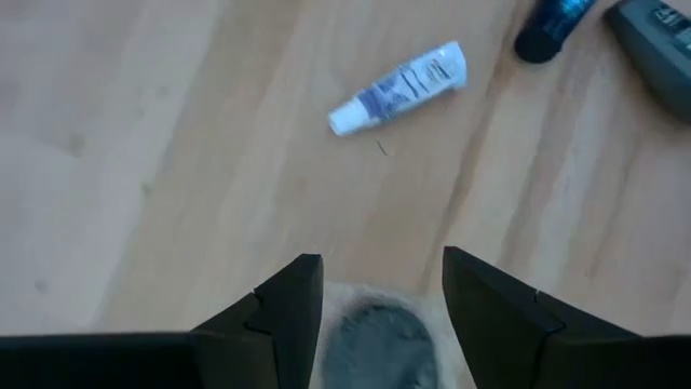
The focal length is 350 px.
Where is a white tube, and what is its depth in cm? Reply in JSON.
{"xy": [433, 75], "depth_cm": 22.4}
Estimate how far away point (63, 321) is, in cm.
21.2
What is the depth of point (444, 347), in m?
0.234
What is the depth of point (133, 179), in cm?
21.9
